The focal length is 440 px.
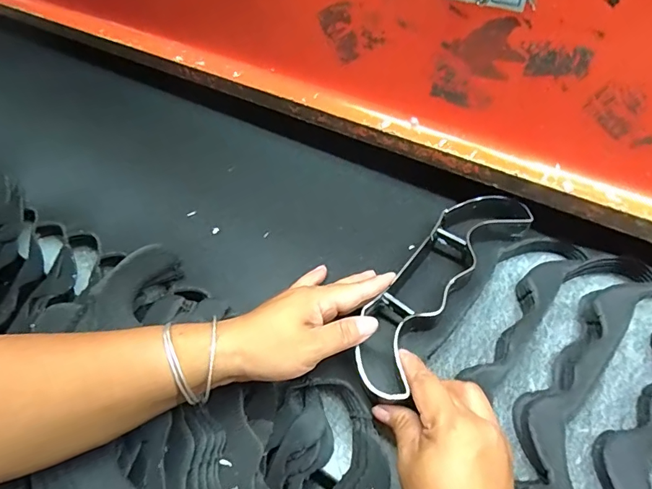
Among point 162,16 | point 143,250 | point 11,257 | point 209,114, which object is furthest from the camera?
point 162,16

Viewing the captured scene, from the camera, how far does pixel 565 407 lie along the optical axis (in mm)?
343

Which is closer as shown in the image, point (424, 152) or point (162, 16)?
point (424, 152)

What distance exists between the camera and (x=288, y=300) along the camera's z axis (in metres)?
0.34

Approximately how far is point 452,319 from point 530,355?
7.4 cm

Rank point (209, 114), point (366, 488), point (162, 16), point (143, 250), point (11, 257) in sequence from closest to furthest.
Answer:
point (366, 488)
point (143, 250)
point (11, 257)
point (209, 114)
point (162, 16)

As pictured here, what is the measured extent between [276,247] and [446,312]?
0.18 meters

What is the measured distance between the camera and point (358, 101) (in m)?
0.46

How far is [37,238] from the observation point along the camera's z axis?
0.49 metres

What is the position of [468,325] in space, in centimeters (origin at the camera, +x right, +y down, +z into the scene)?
(13.3, 7.5, 41.4)

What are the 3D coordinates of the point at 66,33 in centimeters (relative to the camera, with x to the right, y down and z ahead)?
(-37.2, -30.3, 63.7)

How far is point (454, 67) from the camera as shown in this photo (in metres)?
0.38

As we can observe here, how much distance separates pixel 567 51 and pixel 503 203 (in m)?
0.15

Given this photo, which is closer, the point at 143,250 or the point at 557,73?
the point at 557,73

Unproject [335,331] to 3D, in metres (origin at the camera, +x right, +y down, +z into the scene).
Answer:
(0.008, 0.067, 0.340)

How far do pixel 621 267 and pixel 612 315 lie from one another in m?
0.07

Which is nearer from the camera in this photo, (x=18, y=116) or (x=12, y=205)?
(x=12, y=205)

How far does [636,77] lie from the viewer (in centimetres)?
30.9

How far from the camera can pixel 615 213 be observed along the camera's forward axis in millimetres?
369

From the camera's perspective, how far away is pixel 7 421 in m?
0.27

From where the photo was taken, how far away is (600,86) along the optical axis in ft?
1.06

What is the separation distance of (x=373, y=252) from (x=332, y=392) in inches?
5.50

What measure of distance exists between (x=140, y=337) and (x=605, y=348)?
1.192ft
